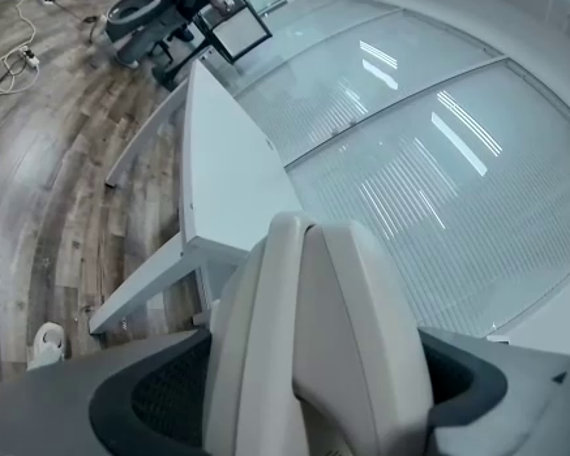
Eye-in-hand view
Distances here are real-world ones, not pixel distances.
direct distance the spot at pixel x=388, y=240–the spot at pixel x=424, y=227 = 15.6 centimetres
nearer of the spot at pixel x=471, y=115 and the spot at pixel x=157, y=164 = The spot at pixel x=471, y=115
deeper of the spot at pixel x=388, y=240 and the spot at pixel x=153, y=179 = The spot at pixel x=153, y=179
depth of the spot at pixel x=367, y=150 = 85.7 centimetres
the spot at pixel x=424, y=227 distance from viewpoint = 64.7 centimetres
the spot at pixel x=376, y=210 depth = 76.1 centimetres
